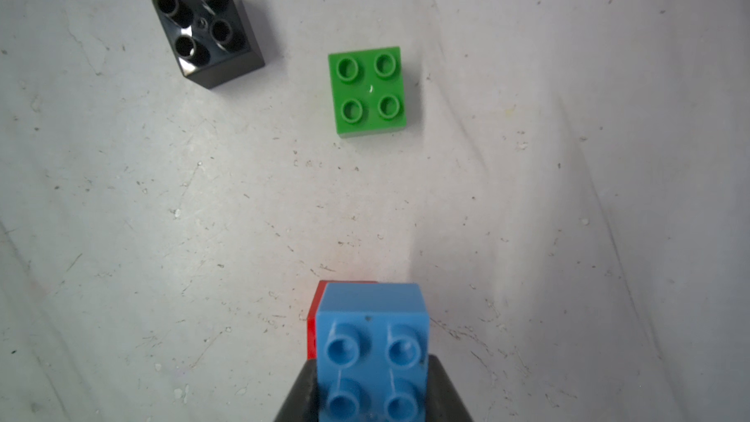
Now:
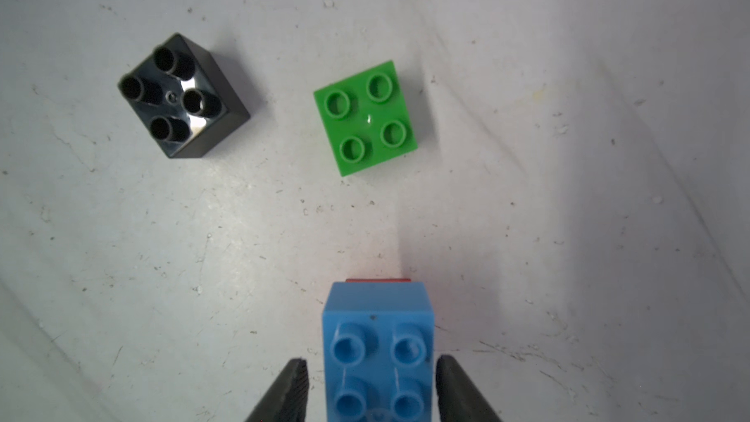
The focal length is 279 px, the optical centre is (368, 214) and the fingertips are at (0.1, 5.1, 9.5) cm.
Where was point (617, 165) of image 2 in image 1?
[558, 186]
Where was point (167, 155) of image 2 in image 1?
[182, 74]
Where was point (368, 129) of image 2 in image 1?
[368, 98]
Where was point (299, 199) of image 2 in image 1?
[293, 149]
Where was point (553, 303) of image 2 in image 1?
[492, 292]
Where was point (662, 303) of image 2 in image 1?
[576, 310]
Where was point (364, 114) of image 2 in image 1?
[367, 84]
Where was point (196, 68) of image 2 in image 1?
[230, 5]
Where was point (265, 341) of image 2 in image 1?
[230, 276]
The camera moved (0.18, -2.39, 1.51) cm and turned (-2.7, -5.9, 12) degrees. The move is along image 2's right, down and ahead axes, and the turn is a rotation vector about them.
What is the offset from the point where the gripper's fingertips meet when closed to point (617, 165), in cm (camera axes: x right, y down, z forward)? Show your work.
Match in image 1: (558, 186)
Lens distortion: small
Corrected for the turn = (558, 186) rotated by (2.7, 5.9, -12) degrees = (593, 124)
Parallax in y = 124 − 165 = -41 px
Pixels from centre = 124 − 214 = -90 px
Depth = (focal length × move down − pixels from centre × move ahead) / parallax = (279 × (-2.39) − (-90) × 1.51) / (-41) = (-666.81 − (-135.9)) / (-41) = -530.91 / (-41) = 12.9 cm
Right of the camera ≈ 11.5 cm
Down from the camera ≈ -2.1 cm
From the fingertips = (right, down, depth) − fingertips = (11.5, -2.1, 12.9) − (0.1, 5.1, 9.5) = (11.4, -7.2, 3.4) cm
Between the fingers? no
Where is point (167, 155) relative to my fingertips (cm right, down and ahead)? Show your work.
Match in image 1: (182, 74)
Lens distortion: small, but non-square pixels can throw off triangulation
Depth by eye ≈ 11.0 cm
Right of the camera = (x − centre x) × depth / focal length = (167 − 368) × 11.0 / 279 = -7.9 cm
Down from the camera = (y − centre y) × depth / focal length = (155 − 214) × 11.0 / 279 = -2.3 cm
From the fingertips = (right, down, depth) − fingertips = (-7.9, -2.3, 11.0) − (0.1, 5.1, 9.5) = (-8.0, -7.4, 1.5) cm
Between the fingers? no
